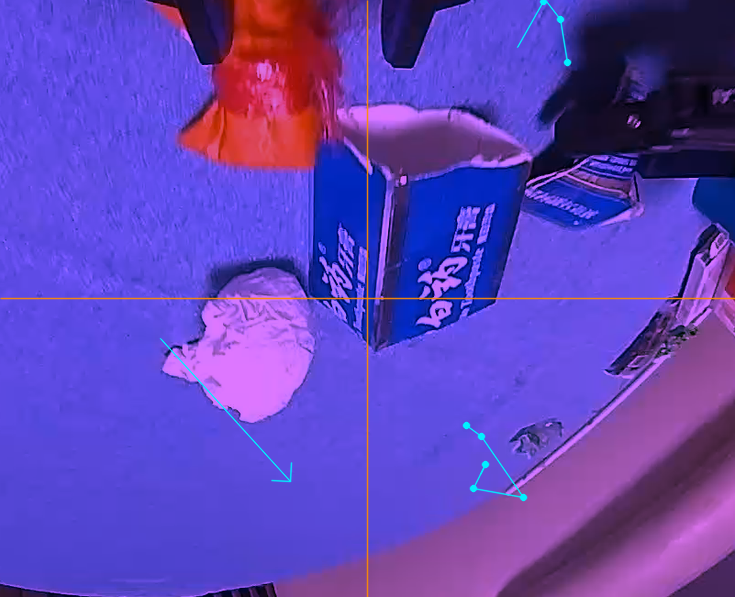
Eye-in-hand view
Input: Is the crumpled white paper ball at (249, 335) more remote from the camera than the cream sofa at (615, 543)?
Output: nope
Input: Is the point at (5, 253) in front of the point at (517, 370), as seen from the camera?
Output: yep
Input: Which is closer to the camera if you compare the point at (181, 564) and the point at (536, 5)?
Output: point at (536, 5)
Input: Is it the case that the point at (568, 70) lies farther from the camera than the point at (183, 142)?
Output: yep
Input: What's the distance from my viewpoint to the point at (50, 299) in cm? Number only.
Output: 19.3
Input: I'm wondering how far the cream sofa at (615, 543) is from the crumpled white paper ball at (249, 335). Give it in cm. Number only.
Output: 65.9
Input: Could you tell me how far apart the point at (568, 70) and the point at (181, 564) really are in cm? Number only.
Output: 50.0
